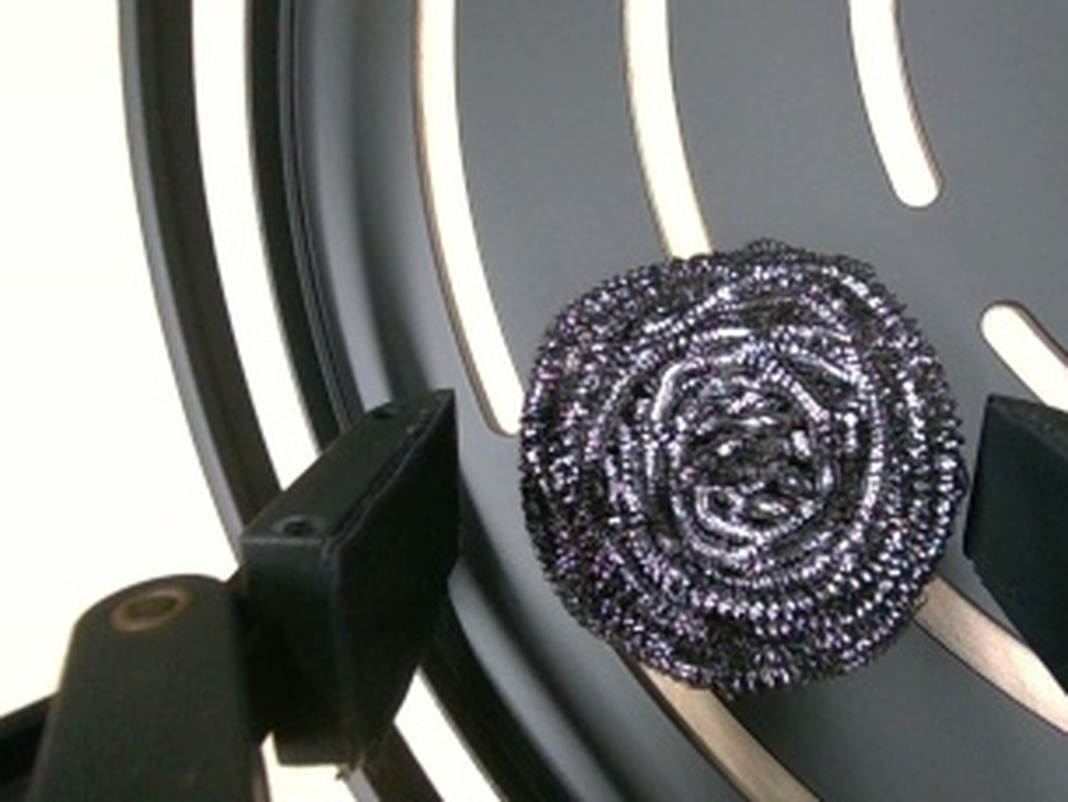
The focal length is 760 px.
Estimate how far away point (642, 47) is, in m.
0.14
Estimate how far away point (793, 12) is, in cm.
13.7
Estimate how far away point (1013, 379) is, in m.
0.13
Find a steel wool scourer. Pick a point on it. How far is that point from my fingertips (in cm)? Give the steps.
Where the fingertips would meet: at (699, 425), depth ≈ 11.2 cm
Steel wool scourer: at (740, 467), depth ≈ 9.2 cm
Forward = object depth - fingertip depth = 9.2 - 11.2 = -2.0 cm
Right of the fingertips ≈ 0.3 cm
Down from the fingertips ≈ 0.4 cm
Distance = √(forward² + right² + down²) = √((-2.0)² + 0.3² + 0.4²) = 2.1 cm
